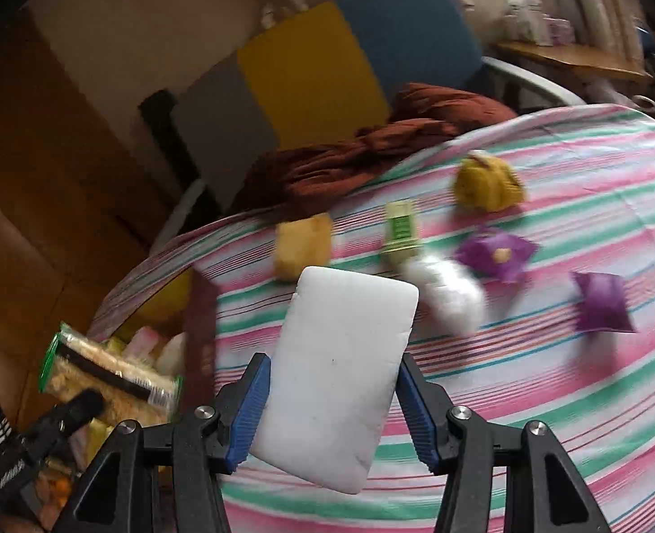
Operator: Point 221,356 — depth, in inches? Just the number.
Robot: 11.3
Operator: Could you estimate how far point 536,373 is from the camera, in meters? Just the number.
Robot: 0.142
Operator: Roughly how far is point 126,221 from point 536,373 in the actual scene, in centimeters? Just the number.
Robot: 152.6
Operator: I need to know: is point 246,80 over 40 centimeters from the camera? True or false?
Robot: True
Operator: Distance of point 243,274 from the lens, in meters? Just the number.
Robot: 0.367
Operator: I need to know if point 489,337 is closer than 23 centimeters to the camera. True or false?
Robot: True
